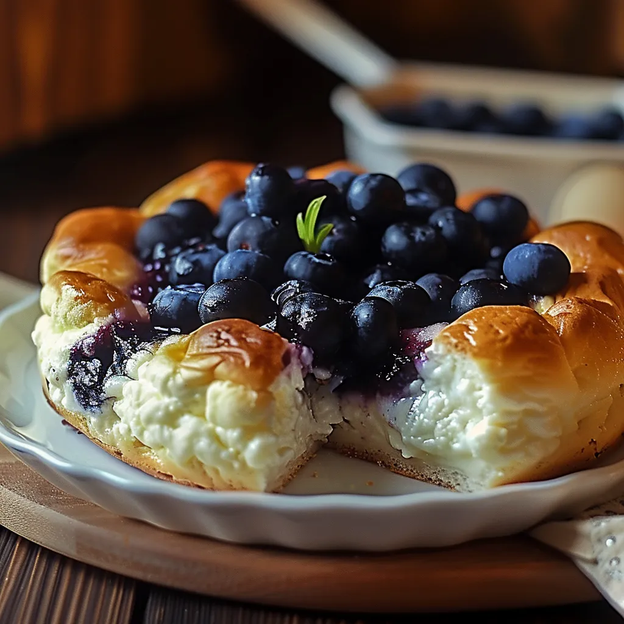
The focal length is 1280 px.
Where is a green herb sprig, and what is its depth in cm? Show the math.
Location: (311, 226)
Opposite edges: (311, 253), (314, 199)
Apparent size = sqrt((314 - 311)**2 + (253 - 199)**2) = 54 px
Actual size ~ 1.2 cm
Depth = focal length * actual size / apparent size = 1280 * 1.2 / 54 = 28.4 cm
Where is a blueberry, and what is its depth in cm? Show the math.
Location: (237, 302)
Opposite edges: (199, 301), (275, 303)
Apparent size = sqrt((275 - 199)**2 + (303 - 301)**2) = 76 px
Actual size ~ 1.6 cm
Depth = focal length * actual size / apparent size = 1280 * 1.6 / 76 = 26.9 cm
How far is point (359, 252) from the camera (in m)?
0.303
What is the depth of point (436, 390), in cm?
27.1
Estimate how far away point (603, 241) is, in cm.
31.4
